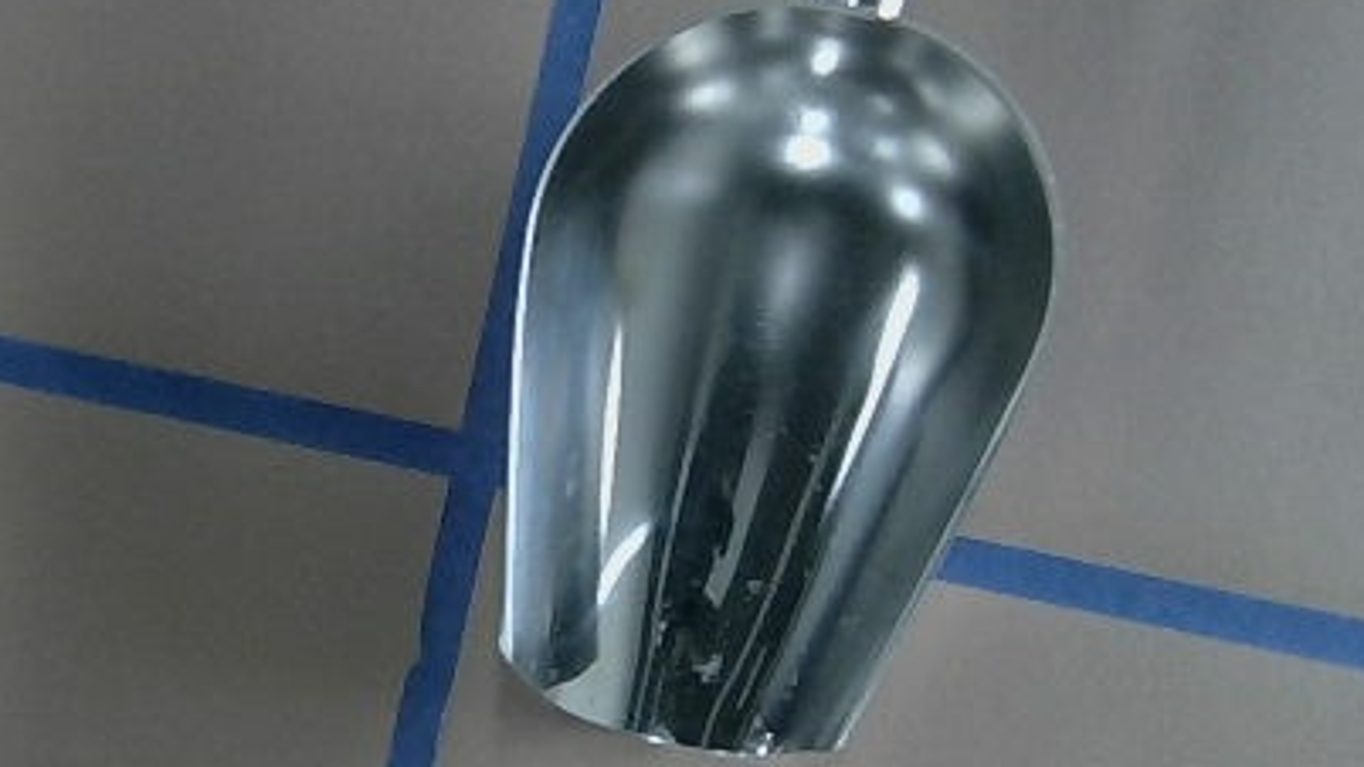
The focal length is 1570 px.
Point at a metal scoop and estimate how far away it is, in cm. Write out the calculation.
Location: (788, 273)
Edge pixels: (558, 151), (1049, 213)
Apparent size = √((1049 - 558)² + (213 - 151)²) = 495 px
Actual size ≈ 9.0 cm
Depth = focal length × actual size / apparent size = 1570 × 9.0 / 495 = 28.5 cm
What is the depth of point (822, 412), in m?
0.300
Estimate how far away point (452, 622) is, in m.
0.332
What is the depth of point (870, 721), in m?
0.327
